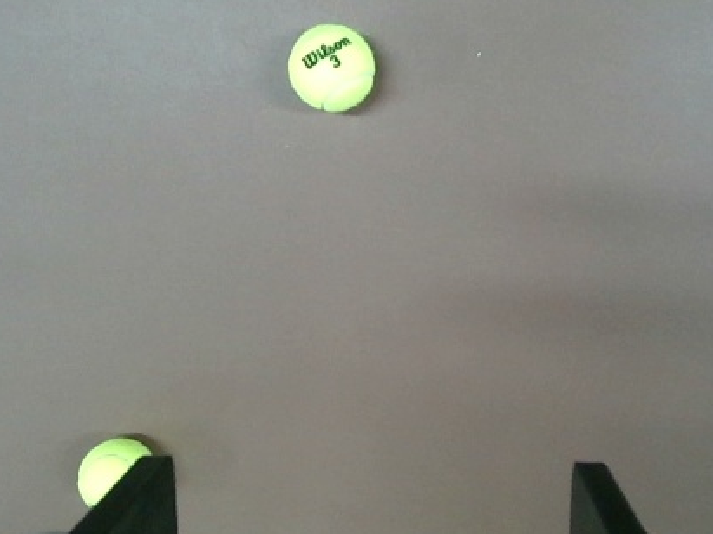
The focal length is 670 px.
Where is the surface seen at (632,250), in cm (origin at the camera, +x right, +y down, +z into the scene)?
(24.8, -1.5, 58.5)

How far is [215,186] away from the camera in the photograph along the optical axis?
1.978 feet

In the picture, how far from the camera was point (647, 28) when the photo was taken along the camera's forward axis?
0.54 metres

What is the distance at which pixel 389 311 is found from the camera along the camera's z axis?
617mm

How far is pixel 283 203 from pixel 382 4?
19.0 centimetres

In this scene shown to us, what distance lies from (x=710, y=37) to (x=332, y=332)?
16.48 inches

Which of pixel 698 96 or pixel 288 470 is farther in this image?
pixel 288 470

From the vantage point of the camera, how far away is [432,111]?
0.57 meters

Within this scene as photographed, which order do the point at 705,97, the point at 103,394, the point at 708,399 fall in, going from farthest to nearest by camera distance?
1. the point at 103,394
2. the point at 708,399
3. the point at 705,97

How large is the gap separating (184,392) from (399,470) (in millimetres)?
218

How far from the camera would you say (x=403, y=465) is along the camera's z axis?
0.65 m

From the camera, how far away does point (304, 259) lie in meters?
0.61

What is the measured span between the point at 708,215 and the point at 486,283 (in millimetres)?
207

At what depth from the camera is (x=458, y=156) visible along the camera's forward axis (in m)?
0.58

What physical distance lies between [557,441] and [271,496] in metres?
0.28

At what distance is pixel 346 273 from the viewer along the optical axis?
2.007 ft

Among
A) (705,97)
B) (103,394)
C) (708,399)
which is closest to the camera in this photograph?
(705,97)

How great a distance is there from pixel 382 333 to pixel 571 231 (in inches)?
7.67

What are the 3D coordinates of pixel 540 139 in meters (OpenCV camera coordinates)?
(0.160, -0.111, 0.569)

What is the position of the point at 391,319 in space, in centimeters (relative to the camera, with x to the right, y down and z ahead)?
(3.3, 4.8, 61.9)

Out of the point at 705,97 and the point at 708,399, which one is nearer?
the point at 705,97

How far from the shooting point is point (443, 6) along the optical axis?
0.55 meters

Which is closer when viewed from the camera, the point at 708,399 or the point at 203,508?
the point at 708,399
